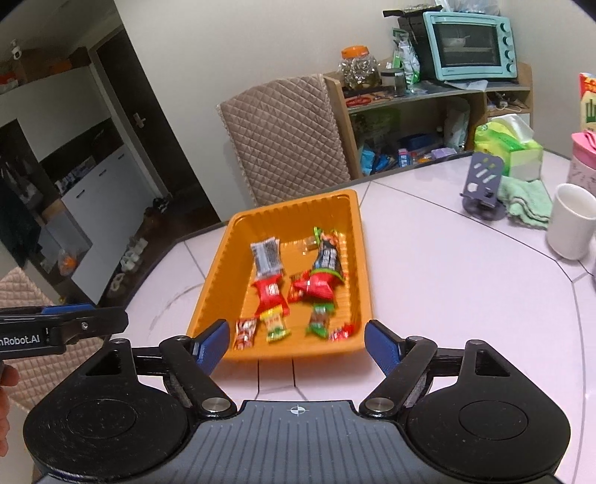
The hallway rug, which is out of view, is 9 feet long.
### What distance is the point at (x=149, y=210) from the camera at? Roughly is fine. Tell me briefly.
The z-distance from the camera to the point at (x=149, y=210) is 2656 millimeters.

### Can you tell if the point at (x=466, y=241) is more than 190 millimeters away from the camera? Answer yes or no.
yes

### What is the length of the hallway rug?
The hallway rug is 9 feet long.

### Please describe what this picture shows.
The picture shows a black gripper in front of a white table that holds an orange tray of small wrapped packets, with chairs, a shelf and a doorway in the background.

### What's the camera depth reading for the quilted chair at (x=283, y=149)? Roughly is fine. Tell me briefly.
Looking through the camera, the quilted chair at (x=283, y=149) is about 1057 millimeters away.

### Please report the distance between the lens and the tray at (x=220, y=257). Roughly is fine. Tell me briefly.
Measured from the camera, the tray at (x=220, y=257) is 400 millimeters away.

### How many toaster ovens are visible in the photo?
One toaster oven

